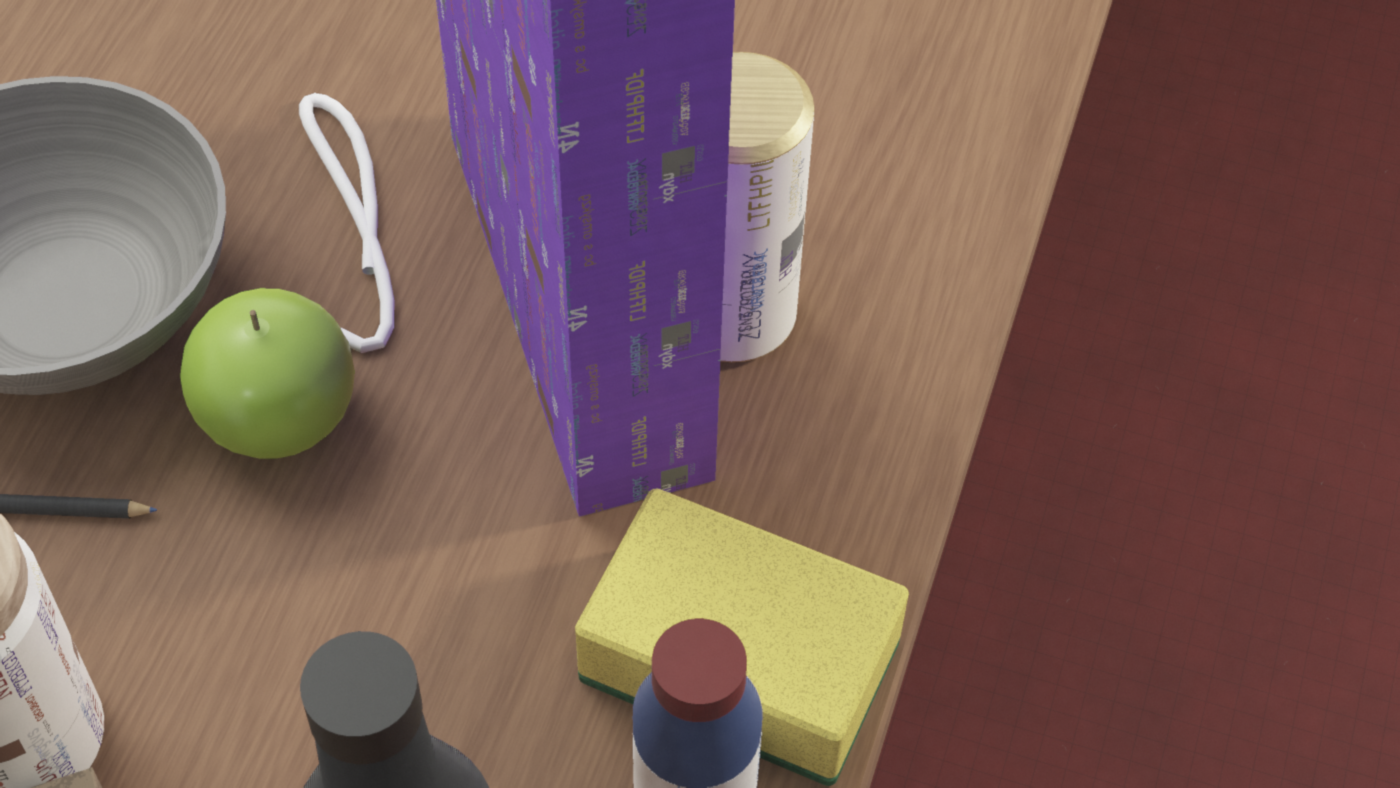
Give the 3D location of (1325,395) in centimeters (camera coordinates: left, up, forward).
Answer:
(-48.3, -0.1, 175.5)

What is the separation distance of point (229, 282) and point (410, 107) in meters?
0.118

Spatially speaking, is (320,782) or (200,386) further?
(200,386)

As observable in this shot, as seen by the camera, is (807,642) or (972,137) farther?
(972,137)

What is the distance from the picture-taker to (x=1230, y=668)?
1623 millimetres

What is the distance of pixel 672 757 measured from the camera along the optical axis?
72.8 centimetres

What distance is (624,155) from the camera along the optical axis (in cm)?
70.9

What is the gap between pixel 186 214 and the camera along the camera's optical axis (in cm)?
93.2

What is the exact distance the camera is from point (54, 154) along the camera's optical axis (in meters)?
0.945

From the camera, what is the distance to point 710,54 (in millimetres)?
683

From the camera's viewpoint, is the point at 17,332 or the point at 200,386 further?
the point at 17,332

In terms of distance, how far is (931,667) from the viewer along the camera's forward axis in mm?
1620

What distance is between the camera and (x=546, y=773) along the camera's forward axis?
2.695 feet

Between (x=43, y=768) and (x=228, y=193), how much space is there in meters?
0.282

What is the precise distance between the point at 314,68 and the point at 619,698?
1.109ft

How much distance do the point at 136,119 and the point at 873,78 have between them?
1.045 feet

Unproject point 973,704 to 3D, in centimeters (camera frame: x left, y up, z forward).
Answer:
(-19.3, -21.9, 160.4)

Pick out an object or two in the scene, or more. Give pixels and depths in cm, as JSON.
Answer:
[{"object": "bottle", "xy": [697, 712], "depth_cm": 70.8}]
